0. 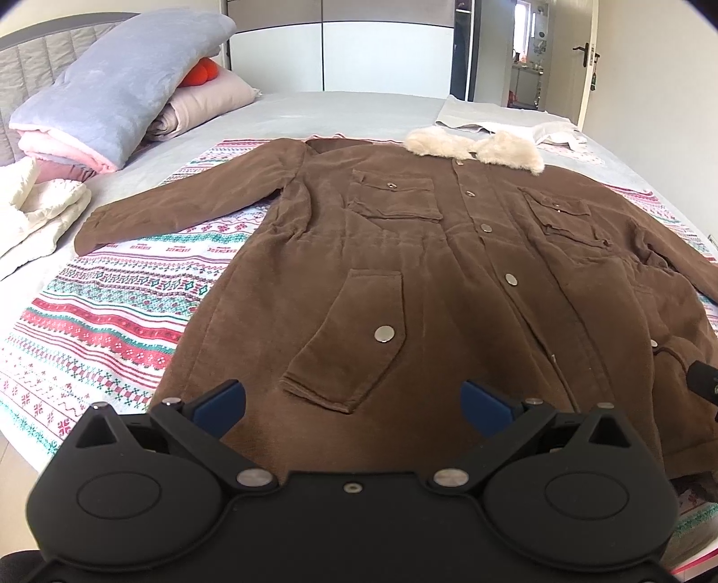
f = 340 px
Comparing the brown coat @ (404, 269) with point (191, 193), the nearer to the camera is the brown coat @ (404, 269).
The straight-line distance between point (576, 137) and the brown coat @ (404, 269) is 104.3 centimeters.
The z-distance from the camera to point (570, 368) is 20.4 centimeters.
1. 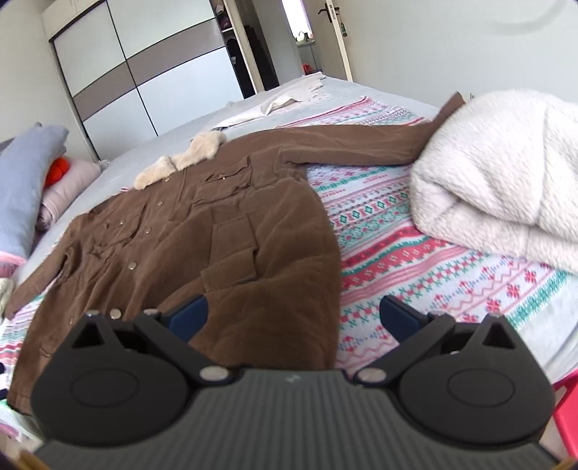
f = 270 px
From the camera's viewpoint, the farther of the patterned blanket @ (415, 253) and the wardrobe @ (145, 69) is the wardrobe.
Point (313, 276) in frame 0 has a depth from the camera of 29.4 centimeters.
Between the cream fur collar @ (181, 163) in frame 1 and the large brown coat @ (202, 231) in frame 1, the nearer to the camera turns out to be the large brown coat.
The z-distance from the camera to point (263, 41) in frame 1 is 298.6 centimeters.
